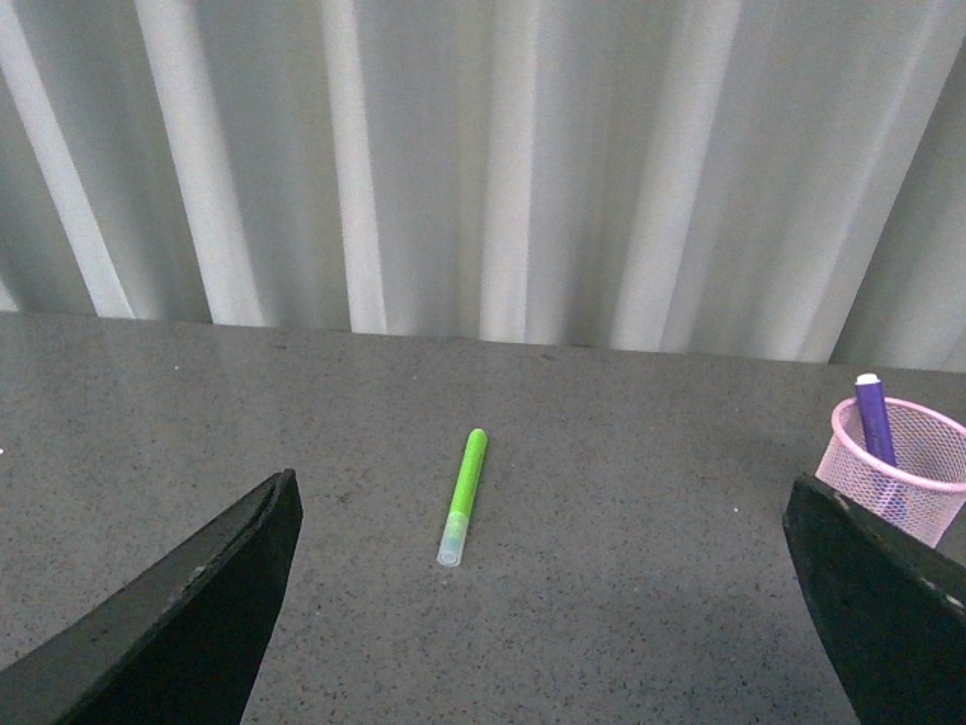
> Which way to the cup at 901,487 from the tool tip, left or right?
Right.
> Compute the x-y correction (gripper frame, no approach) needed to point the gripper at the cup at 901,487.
Right 24.3 centimeters; down 17.0 centimeters.
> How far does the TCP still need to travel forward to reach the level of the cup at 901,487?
19.8 centimeters.
